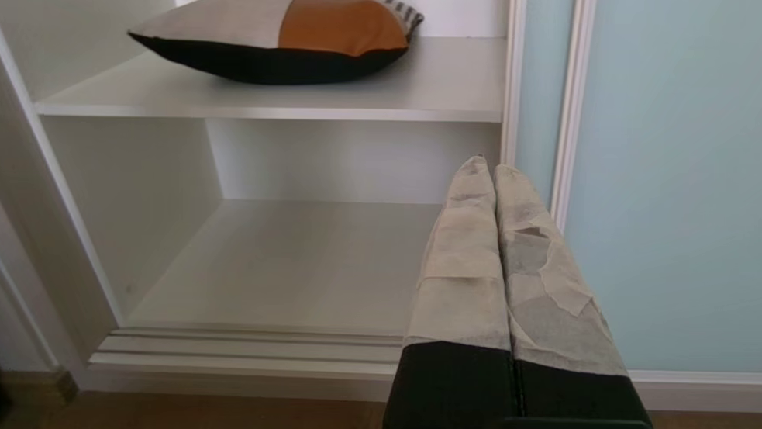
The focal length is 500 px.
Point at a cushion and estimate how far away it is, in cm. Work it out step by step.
Location: (284, 35)
Opposite edges: (129, 34), (412, 34)
Apparent size = 412 - 129 = 283 px
Real size ~ 39.7 cm
Depth = focal length * real size / apparent size = 500 * 39.7 / 283 = 70.1 cm
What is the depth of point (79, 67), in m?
0.79
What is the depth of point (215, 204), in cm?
120.0
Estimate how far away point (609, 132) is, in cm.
64.9
